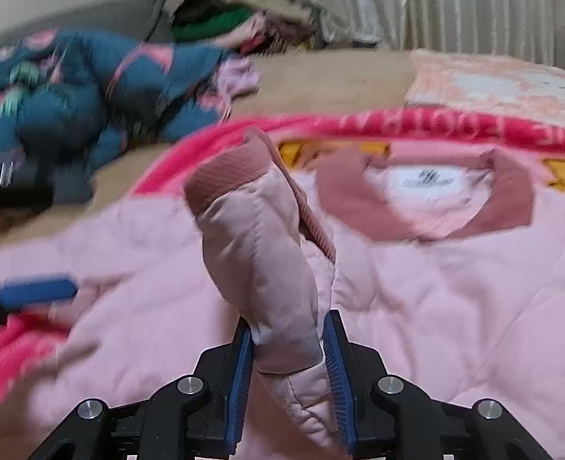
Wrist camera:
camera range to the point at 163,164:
51.2 centimetres
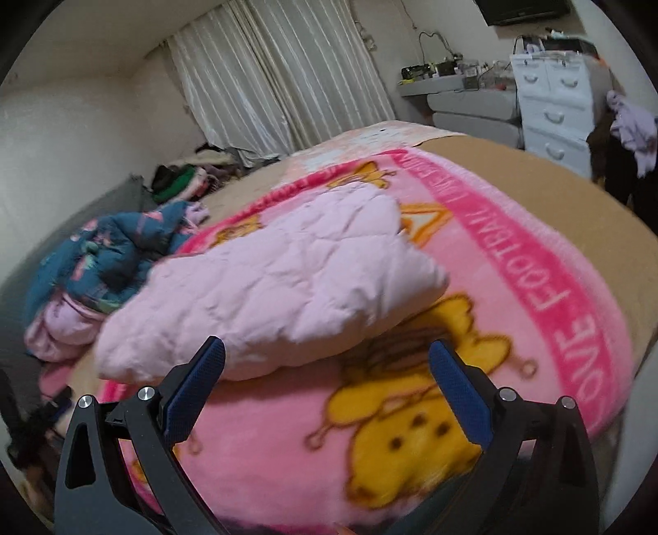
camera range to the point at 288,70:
208.3 centimetres
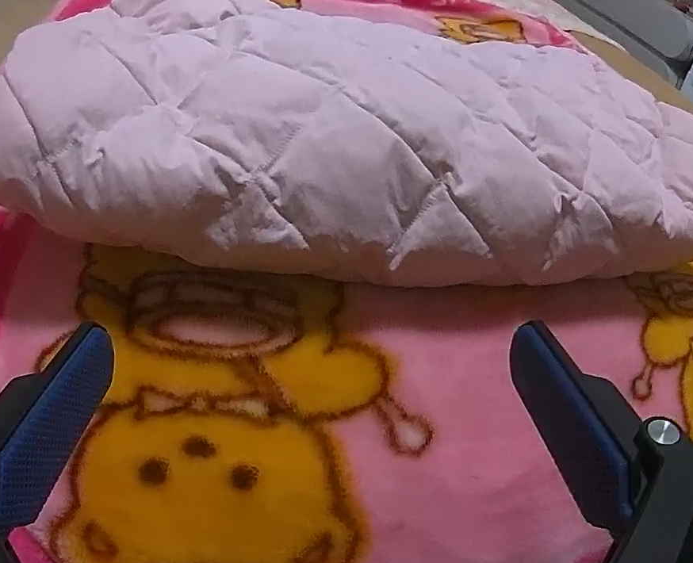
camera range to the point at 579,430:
8.8 centimetres
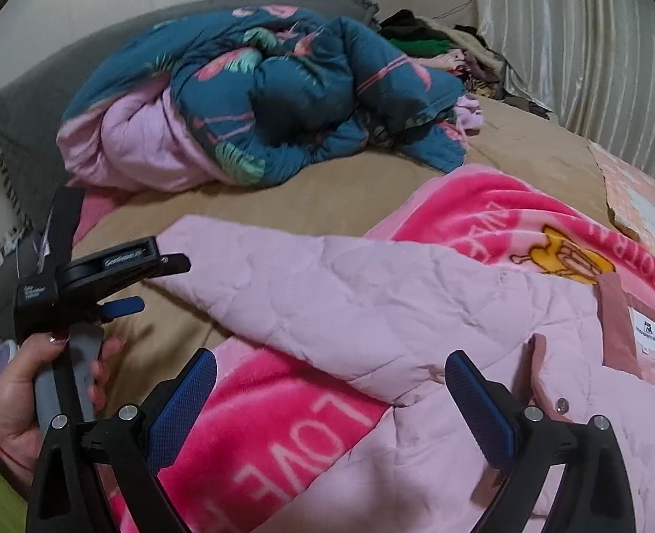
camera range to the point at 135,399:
24.0 centimetres
